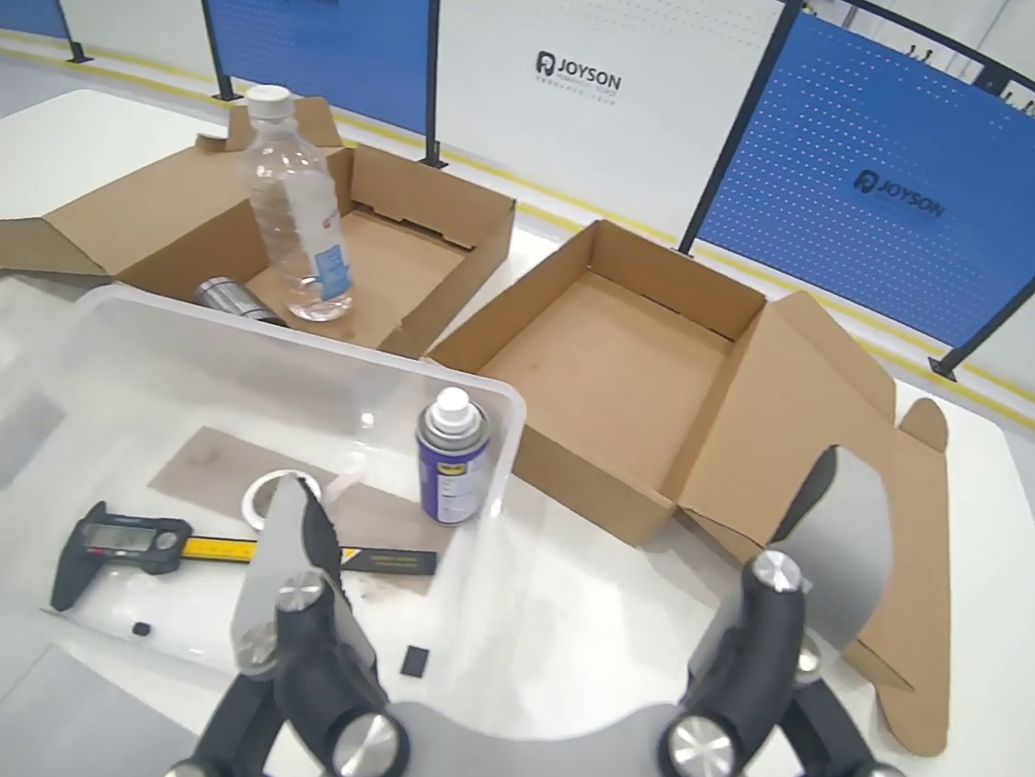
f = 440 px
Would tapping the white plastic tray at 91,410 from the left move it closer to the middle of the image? yes
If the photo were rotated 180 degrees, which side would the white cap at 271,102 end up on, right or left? right
